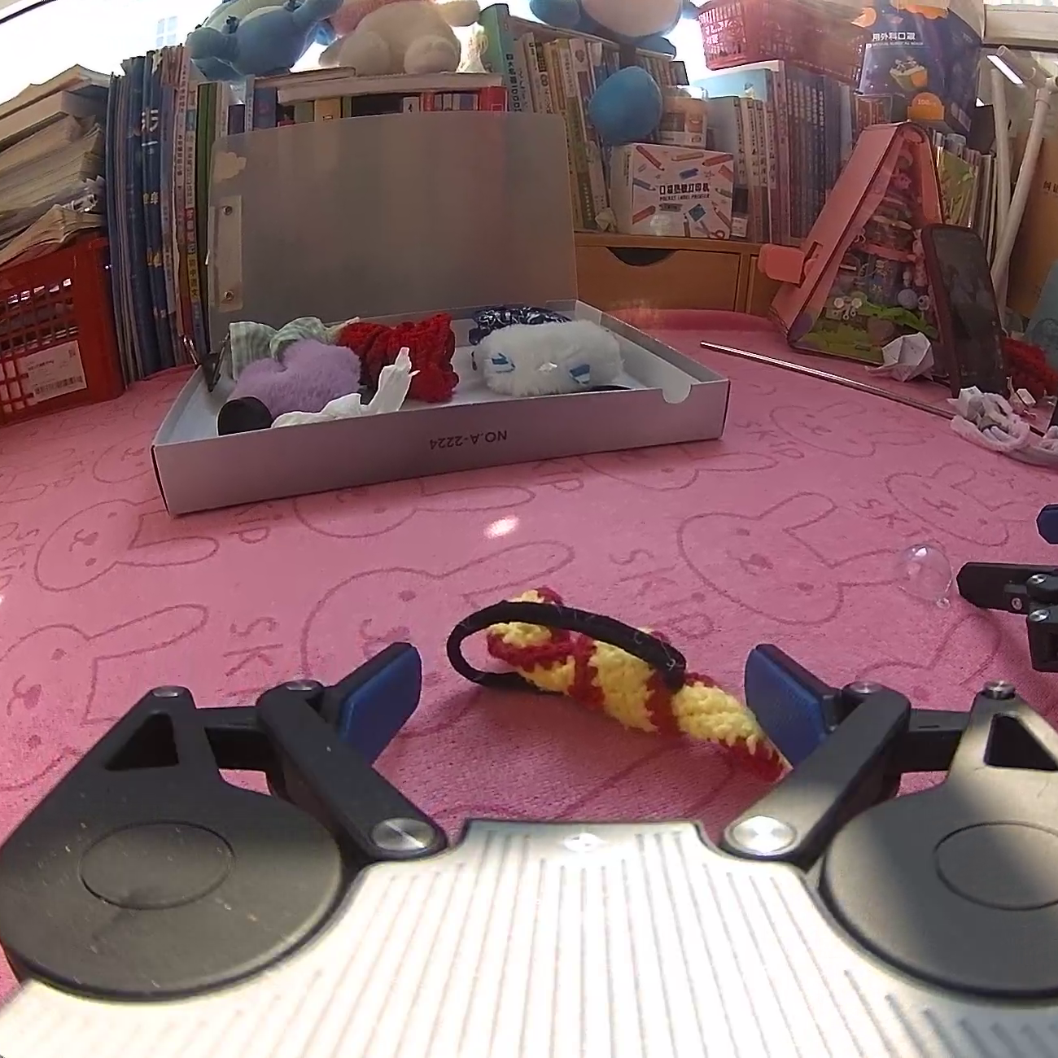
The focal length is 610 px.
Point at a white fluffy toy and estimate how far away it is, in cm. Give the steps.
Position in the image: (524, 358)
Opposite edges: (477, 364), (620, 353)
Size in pixels = √((620 - 477)² + (364 - 353)²) = 143 px
True size ≈ 9.0 cm
Distance = focal length × true size / size in pixels = 610 × 9.0 / 143 = 38.4 cm
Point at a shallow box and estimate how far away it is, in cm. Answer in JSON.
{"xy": [392, 218], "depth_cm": 44.6}
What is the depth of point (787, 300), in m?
0.56
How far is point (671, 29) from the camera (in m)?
0.54
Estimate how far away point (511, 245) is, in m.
0.48
